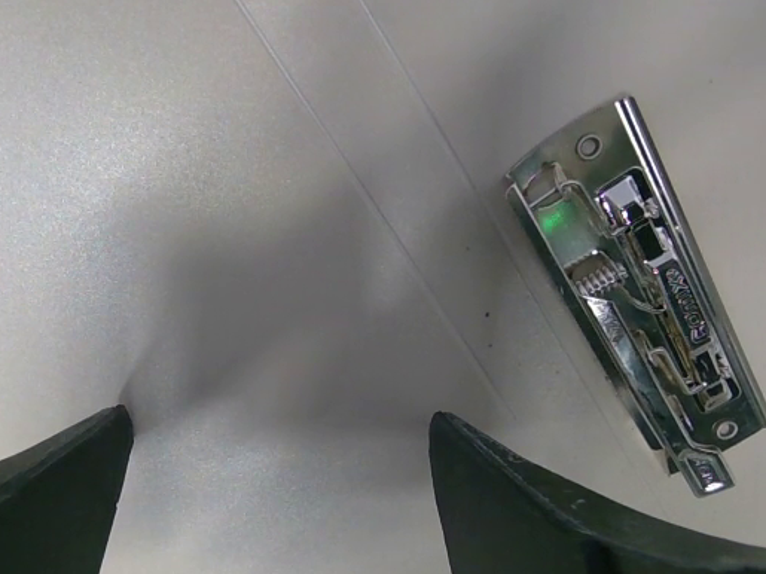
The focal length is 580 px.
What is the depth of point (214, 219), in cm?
13.5
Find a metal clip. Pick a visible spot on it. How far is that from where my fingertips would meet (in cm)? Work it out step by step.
Where the fingertips would meet: pixel (276, 423), depth ≈ 14.9 cm
Metal clip: pixel (591, 195), depth ≈ 13.4 cm
Forward = object depth - fingertip depth = 13.4 - 14.9 = -1.5 cm
Right of the fingertips ≈ 7.3 cm
Down from the fingertips ≈ -5.5 cm
Distance = sqrt(forward^2 + right^2 + down^2) = sqrt((-1.5)^2 + 7.3^2 + (-5.5)^2) = 9.3 cm
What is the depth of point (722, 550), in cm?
6.5
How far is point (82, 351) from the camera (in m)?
0.146
